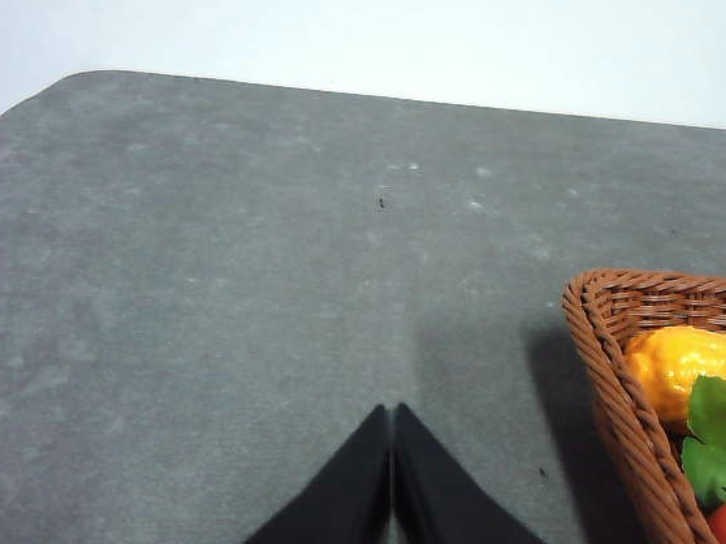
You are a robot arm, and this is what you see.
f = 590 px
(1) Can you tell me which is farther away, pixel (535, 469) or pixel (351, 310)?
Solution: pixel (351, 310)
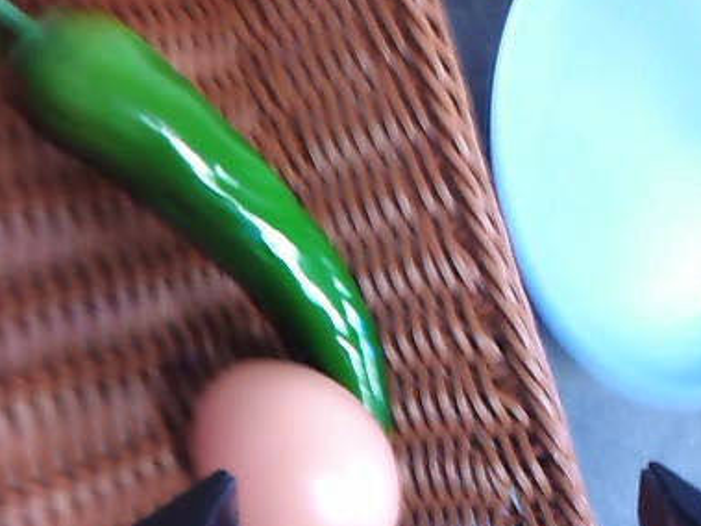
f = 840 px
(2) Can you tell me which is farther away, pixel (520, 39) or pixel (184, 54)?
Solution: pixel (520, 39)
